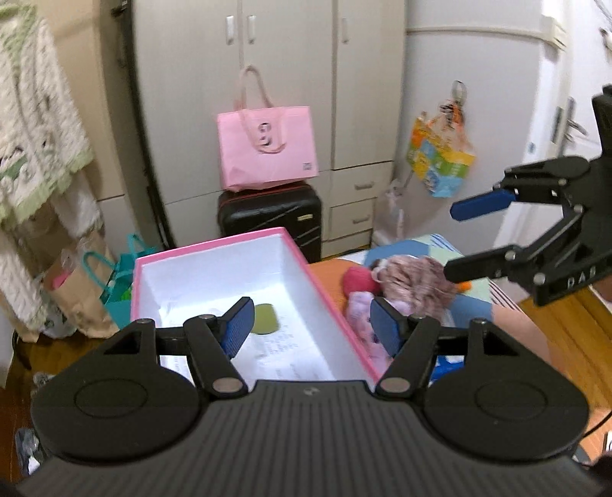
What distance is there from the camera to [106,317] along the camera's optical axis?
81.5cm

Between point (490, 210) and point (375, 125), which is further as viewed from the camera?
point (375, 125)

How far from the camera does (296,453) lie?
0.131 feet

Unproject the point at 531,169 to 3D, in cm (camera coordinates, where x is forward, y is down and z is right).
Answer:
(18.5, -5.8, 19.0)

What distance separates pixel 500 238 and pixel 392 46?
0.848 metres

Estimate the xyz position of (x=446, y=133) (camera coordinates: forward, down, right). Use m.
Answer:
(0.856, -0.356, 0.468)

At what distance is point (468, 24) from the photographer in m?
0.657

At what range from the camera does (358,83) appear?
0.992 metres

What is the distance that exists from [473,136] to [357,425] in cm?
101.5

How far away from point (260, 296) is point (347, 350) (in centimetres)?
19.3

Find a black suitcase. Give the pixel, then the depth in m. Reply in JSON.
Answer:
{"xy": [270, 218], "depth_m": 0.911}

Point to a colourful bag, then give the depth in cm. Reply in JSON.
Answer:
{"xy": [440, 157], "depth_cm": 86.6}

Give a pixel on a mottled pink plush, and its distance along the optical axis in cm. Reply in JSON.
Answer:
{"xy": [413, 275], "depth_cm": 35.0}

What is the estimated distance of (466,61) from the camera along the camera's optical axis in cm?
73.7

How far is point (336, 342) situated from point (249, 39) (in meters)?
0.917

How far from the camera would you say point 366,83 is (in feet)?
3.295

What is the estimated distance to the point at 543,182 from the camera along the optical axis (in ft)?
0.536

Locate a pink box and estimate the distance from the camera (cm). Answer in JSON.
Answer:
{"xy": [214, 245], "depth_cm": 35.3}

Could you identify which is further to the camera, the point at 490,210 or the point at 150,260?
the point at 150,260

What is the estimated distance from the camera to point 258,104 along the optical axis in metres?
0.898

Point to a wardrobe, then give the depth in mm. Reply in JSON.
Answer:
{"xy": [344, 96], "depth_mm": 1005}

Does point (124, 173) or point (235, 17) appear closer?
point (235, 17)

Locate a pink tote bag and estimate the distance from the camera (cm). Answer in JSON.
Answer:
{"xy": [268, 149], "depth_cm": 88.9}
